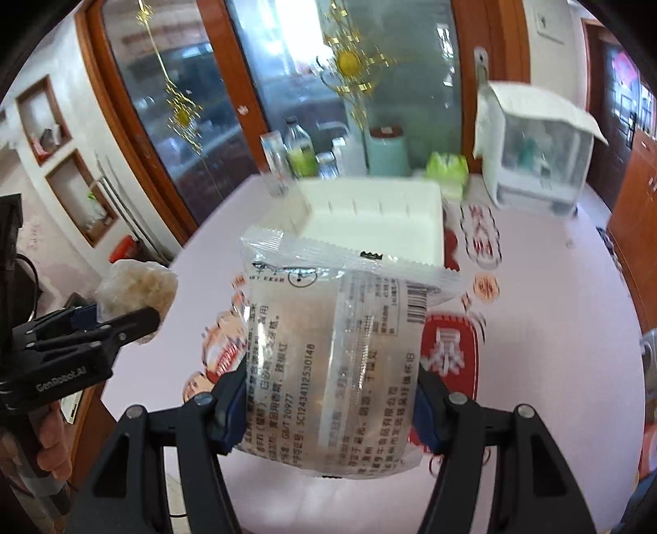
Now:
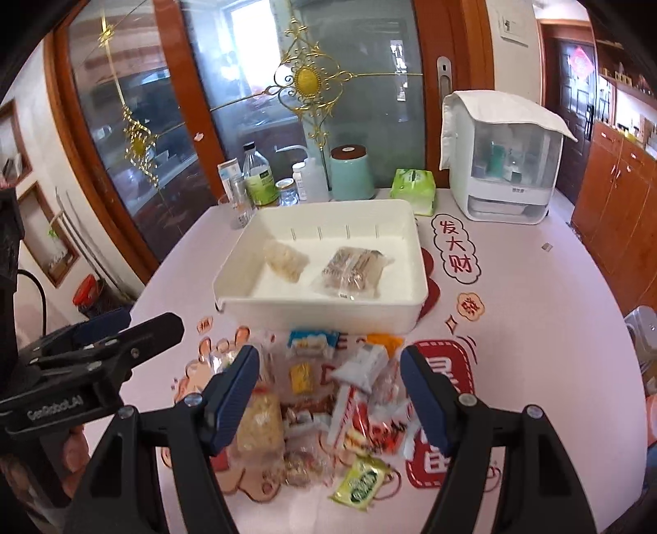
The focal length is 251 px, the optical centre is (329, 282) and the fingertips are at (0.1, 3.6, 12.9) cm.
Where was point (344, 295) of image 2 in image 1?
[371, 265]
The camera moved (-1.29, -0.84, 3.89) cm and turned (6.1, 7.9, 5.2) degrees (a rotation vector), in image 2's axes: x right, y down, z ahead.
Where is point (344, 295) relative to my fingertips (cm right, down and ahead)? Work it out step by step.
Same point in image 1: (371, 265)
Lens distortion: small
Without the rotation = (371, 265) rotated by (-6.1, -7.9, -5.2) degrees = (335, 290)
Shift in x = 335 - 344 = -9 px, too small to triangulate
Depth ~ 38.8 cm
Right of the camera = (x - centre x) * depth / focal length = (344 - 329) * 38.8 / 251 = 2.3 cm
Down from the camera = (y - centre y) * depth / focal length = (295 - 282) * 38.8 / 251 = 2.0 cm
Offset = (right, down, depth) - fingertips = (2.3, 2.0, 38.8) - (0.1, 3.6, 12.9) = (2.2, -1.6, 25.9) cm
Between the fingers? no
